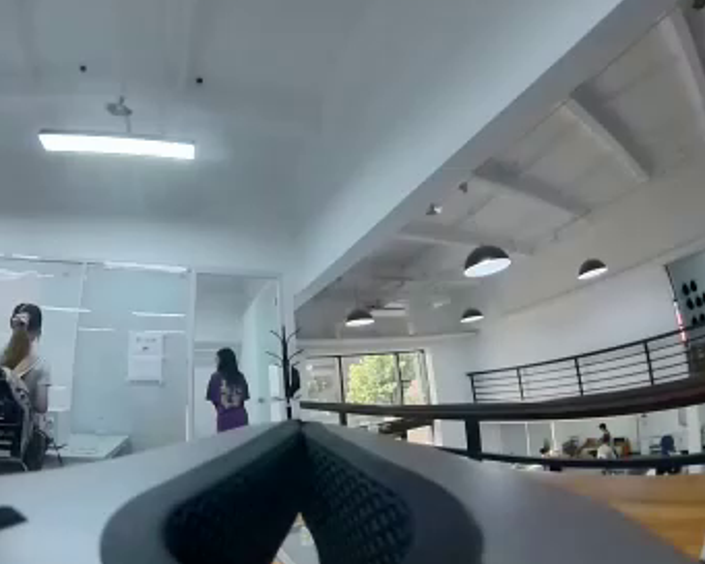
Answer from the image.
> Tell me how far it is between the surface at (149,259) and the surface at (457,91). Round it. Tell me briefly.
Around 3.1 meters.
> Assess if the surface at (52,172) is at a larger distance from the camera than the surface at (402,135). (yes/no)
Yes
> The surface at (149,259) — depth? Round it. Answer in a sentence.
I'd say 2.9 meters.
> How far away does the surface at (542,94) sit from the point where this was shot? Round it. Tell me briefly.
Looks like 1.1 meters.
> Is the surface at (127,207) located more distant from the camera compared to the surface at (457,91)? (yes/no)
Yes
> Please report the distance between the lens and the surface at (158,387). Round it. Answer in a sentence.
I'd say 2.5 meters.
